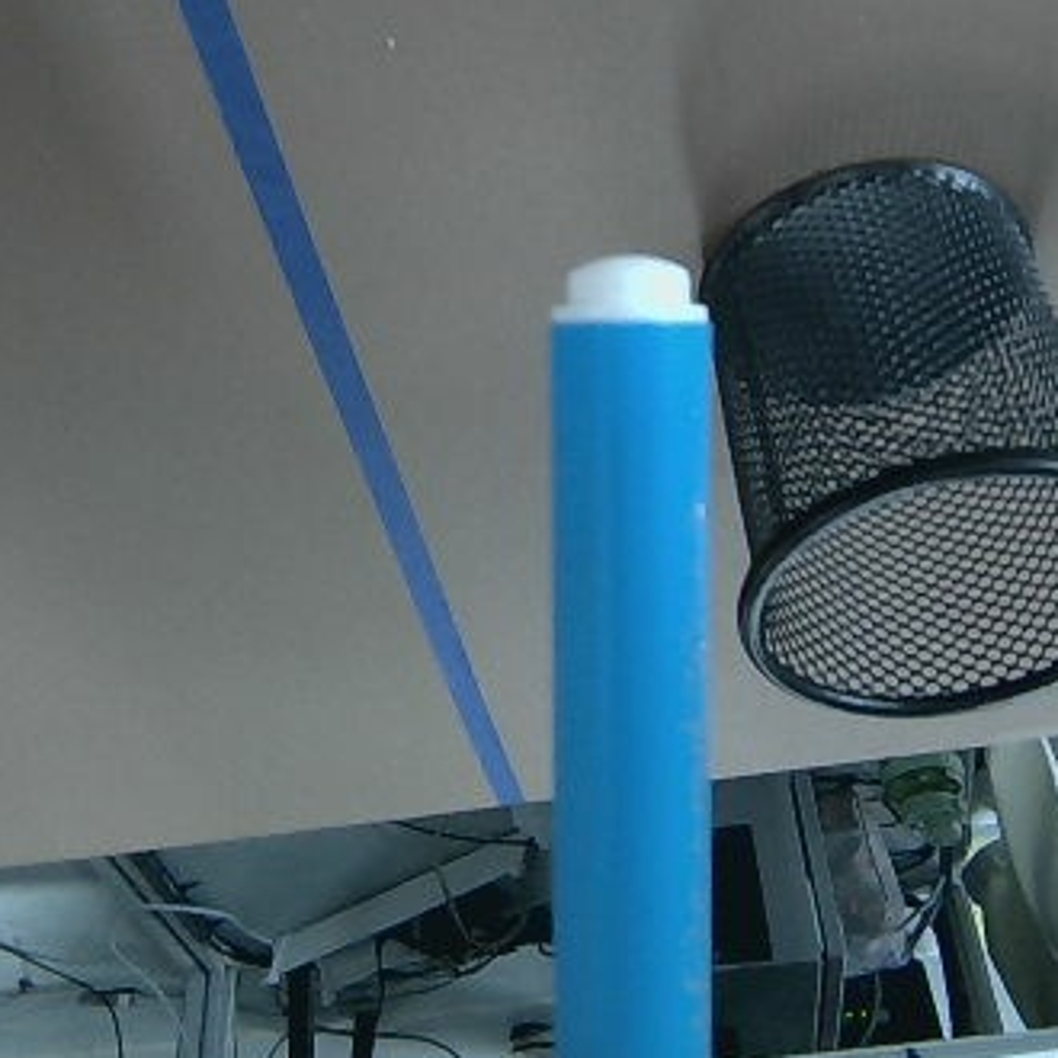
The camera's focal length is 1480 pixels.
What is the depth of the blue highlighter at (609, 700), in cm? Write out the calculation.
Actual span ≈ 1.3 cm
Endpoints: (553, 700), (706, 700)
Span in pixels = 706 − 553 = 153 px
Distance = focal length × actual span / span in pixels = 1480 × 1.3 / 153 = 12.6 cm
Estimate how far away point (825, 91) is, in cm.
33.0
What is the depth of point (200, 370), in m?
0.39
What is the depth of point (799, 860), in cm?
156.1
